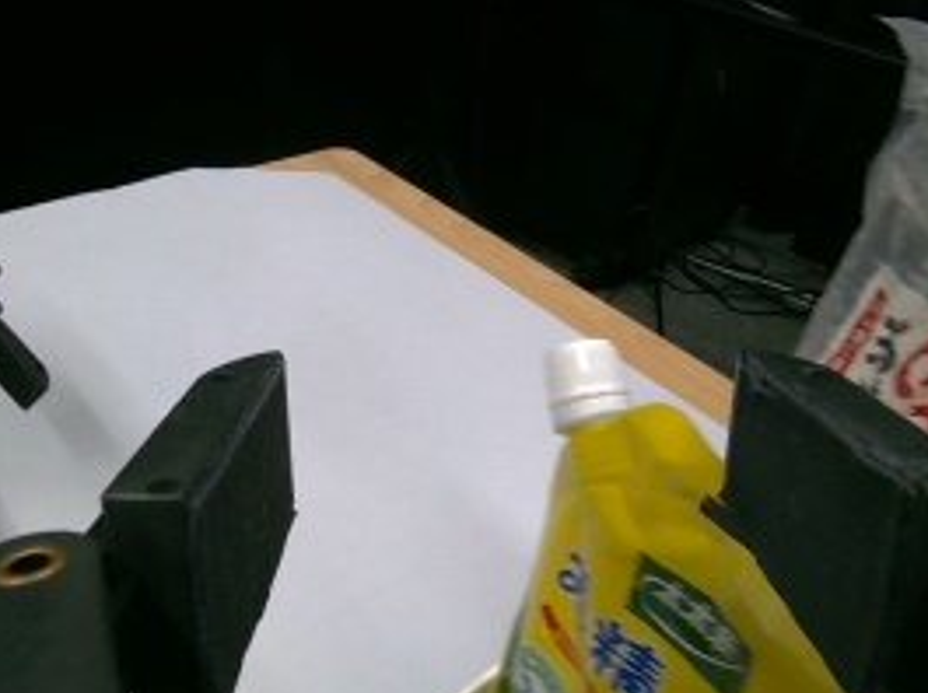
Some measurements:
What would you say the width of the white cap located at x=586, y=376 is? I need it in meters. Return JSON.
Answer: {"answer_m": 0.019}
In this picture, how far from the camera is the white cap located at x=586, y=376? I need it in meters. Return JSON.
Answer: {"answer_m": 0.194}
